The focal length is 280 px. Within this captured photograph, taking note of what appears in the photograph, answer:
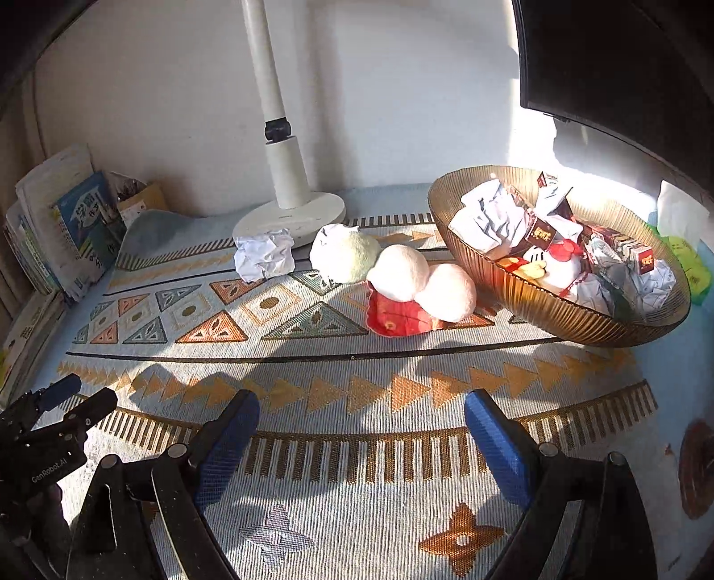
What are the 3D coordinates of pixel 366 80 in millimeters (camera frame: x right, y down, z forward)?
(9, -334, 283)

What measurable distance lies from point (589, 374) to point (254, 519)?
0.808 ft

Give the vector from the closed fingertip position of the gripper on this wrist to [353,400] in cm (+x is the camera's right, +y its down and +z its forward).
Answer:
(-0.5, 1.7, 4.0)

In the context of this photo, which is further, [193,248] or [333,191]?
[333,191]

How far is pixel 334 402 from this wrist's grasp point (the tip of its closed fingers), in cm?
4.8

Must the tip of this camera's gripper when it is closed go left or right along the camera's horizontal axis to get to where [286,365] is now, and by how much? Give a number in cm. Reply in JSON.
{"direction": "left", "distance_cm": 5.5}

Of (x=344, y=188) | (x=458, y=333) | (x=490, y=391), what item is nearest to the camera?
(x=490, y=391)

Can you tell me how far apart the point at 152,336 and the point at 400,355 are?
0.256 m

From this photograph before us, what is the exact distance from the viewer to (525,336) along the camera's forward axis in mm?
186

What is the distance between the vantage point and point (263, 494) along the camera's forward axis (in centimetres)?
12.9

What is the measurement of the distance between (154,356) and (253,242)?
15.2 cm

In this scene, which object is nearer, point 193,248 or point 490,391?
point 490,391

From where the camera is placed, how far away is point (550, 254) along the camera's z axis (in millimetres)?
147

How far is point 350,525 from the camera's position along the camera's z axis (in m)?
0.114

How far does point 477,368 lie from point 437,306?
5.2 centimetres

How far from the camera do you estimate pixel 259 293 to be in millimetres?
259

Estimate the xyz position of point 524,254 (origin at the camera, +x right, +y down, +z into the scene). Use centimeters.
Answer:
(11.7, -4.4, 16.6)

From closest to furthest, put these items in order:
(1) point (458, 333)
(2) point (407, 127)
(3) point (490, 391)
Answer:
(3) point (490, 391) → (1) point (458, 333) → (2) point (407, 127)

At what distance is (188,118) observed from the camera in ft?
0.998

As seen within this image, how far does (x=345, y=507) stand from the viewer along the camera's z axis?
12.2 centimetres

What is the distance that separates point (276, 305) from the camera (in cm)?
24.3

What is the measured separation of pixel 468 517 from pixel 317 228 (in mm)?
304

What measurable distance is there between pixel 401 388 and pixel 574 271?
0.140 m

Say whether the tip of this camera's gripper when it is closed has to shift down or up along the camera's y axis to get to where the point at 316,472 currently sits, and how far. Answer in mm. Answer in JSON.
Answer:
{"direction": "down", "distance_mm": 53}

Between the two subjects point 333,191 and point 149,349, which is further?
point 333,191

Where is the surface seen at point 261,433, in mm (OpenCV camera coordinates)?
(-63, 76, 158)

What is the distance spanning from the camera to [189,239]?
0.391m
